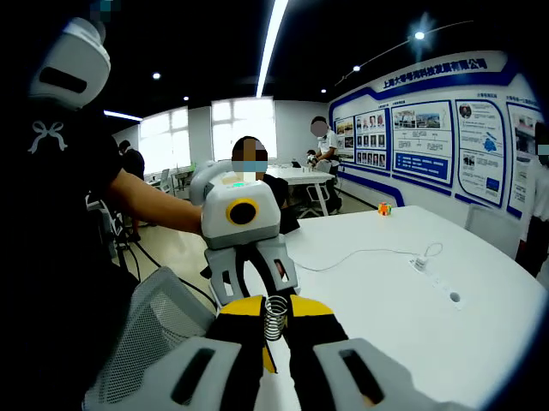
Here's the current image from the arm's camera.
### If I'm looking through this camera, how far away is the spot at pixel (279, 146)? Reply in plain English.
It's 4.54 metres away.

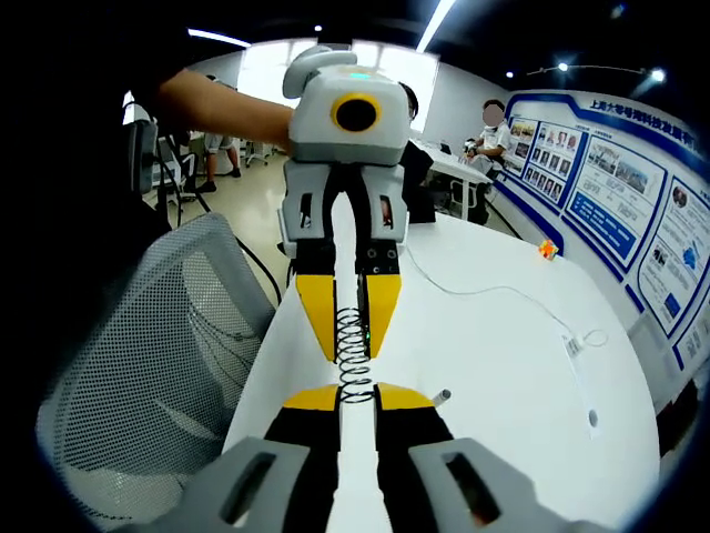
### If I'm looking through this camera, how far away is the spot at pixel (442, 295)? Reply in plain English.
It's 0.41 metres away.

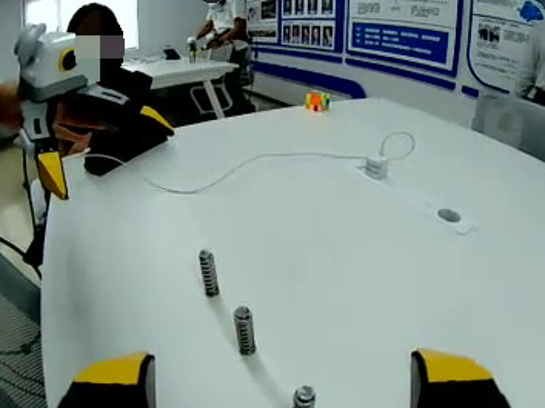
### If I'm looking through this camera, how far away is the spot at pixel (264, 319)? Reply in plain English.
It's 0.32 metres away.

